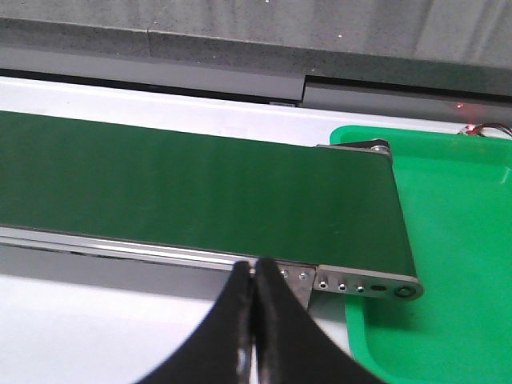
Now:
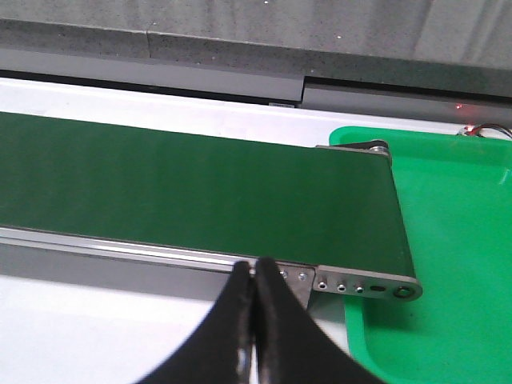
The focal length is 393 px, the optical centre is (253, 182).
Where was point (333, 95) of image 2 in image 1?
[334, 94]
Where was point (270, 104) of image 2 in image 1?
[271, 103]
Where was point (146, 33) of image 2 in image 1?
[146, 32]
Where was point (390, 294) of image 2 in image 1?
[390, 294]
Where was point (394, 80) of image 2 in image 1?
[395, 79]
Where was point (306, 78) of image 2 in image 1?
[306, 77]
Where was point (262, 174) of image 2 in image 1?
[263, 173]
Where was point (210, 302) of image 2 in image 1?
[211, 302]
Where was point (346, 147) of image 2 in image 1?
[346, 146]
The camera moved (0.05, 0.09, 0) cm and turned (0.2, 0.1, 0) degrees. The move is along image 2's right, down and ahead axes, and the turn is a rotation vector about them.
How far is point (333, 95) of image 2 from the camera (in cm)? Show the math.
Same point in image 1: (334, 94)
Lens distortion: small
Without the rotation = (334, 94) rotated by (-0.2, -0.1, 0) degrees = (333, 95)
Shift in x = 333 - 333 = 0 px, too small to triangulate
Depth by eye: about 57.9 cm
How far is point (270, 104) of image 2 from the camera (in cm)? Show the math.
Same point in image 1: (271, 103)
Lens distortion: small
Without the rotation = (271, 103) rotated by (-0.2, -0.1, 0) degrees = (270, 104)
Shift in x = 270 - 270 = 0 px, too small to triangulate
Depth by eye: about 59.8 cm
